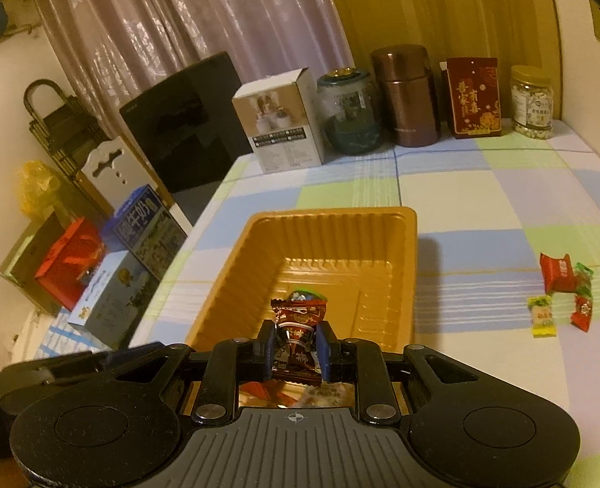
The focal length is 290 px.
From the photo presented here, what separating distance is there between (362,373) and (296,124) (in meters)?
0.506

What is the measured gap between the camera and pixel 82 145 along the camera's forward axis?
1.566 metres

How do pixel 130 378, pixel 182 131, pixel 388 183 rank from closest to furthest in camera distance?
pixel 130 378 < pixel 388 183 < pixel 182 131

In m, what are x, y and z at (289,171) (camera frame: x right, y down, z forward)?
(-0.021, -0.150, 0.586)

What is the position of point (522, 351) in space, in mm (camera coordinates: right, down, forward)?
(216, 100, 204)

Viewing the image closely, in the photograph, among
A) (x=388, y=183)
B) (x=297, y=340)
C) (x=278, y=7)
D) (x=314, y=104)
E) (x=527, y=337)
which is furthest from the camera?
(x=278, y=7)

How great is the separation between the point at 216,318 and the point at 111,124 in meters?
2.079

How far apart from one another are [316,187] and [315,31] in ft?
3.488

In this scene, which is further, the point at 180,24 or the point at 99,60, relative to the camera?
the point at 99,60

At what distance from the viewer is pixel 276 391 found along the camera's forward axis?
9.92 inches

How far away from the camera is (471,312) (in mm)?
258

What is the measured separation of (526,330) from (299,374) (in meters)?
0.245

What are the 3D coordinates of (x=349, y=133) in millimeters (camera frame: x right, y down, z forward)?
(94, -210, 521)

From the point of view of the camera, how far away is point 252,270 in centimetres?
35.4

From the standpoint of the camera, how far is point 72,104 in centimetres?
146.6

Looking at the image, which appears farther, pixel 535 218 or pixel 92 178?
pixel 92 178

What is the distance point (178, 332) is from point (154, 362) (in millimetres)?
324

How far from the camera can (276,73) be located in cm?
130.6

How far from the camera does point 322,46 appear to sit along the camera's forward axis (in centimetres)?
114.2

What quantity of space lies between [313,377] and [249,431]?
0.086 m

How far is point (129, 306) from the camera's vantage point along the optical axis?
72.4 centimetres

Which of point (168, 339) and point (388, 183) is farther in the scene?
point (388, 183)

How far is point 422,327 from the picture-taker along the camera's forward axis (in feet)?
0.879
